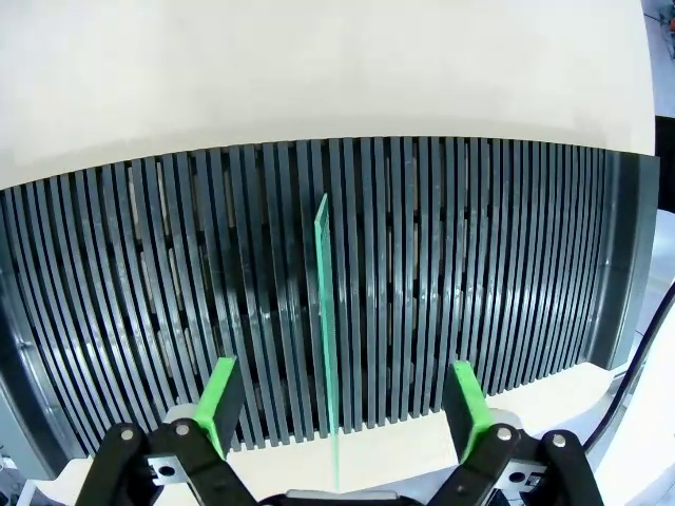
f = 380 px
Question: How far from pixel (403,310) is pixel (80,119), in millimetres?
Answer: approximately 212 millimetres

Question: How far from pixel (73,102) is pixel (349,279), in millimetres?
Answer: approximately 183 millimetres

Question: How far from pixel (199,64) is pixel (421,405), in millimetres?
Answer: approximately 248 millimetres

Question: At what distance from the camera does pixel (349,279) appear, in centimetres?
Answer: approximately 20.1 centimetres

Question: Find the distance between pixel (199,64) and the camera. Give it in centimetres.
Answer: approximately 16.9 centimetres

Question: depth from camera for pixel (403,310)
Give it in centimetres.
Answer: approximately 21.4 centimetres

